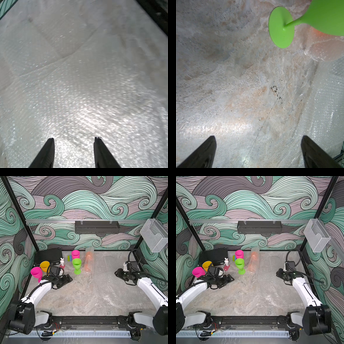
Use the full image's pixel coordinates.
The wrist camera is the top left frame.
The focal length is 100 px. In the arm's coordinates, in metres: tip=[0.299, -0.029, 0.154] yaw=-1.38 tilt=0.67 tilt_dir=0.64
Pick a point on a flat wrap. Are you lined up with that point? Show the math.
Flat wrap: pixel (81, 91)
Where the gripper would land if lowered vertically: (91, 119)
Error right in the picture: about -0.025 m
Error up in the picture: about 0.061 m
Picture right, in the arm's axes = (cos(yaw), sin(yaw)) = (cos(-1.38), sin(-1.38)) = (0.190, -0.982)
Picture up, in the arm's axes = (-sin(yaw), cos(yaw)) = (0.982, 0.190)
Move = error right * picture right + error up * picture up = -0.025 * (0.190, -0.982) + 0.061 * (0.982, 0.190) = (0.055, 0.036) m
New position = tip + move = (0.299, -0.029) + (0.055, 0.036) = (0.354, 0.007) m
Distance to move = sqrt(0.055^2 + 0.036^2) = 0.066 m
Lined up (within 0.02 m)? 0.066 >= 0.02, so no
